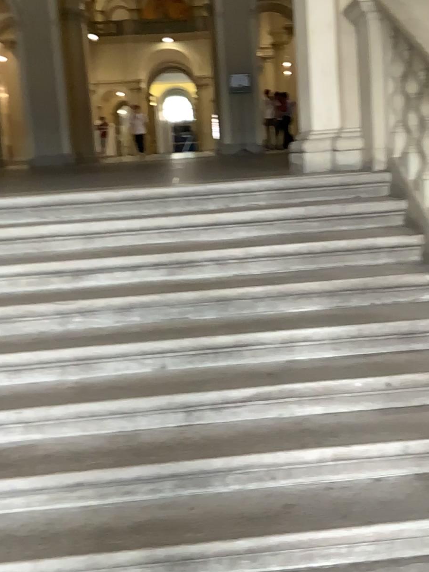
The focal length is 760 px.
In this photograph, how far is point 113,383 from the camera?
3256mm

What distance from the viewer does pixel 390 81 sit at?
14.2 ft

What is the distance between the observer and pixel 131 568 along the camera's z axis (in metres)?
2.53

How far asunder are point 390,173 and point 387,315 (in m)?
1.17

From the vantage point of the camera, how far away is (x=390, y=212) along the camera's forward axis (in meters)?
4.17

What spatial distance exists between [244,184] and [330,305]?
117 centimetres

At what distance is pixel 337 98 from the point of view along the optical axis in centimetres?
478

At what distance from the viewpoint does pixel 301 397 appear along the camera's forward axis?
309cm

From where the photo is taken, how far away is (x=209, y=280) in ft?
12.3

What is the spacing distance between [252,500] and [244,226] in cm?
174

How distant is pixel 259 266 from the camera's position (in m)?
3.80

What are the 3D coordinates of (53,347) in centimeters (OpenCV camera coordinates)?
(-70, 27, 337)

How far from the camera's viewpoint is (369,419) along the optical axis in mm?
2959

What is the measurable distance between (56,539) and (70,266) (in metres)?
1.61

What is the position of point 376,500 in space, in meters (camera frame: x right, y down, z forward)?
(0.56, 0.73, 2.65)

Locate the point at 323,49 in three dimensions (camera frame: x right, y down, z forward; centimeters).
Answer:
(71, -154, 484)

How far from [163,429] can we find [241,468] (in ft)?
1.21
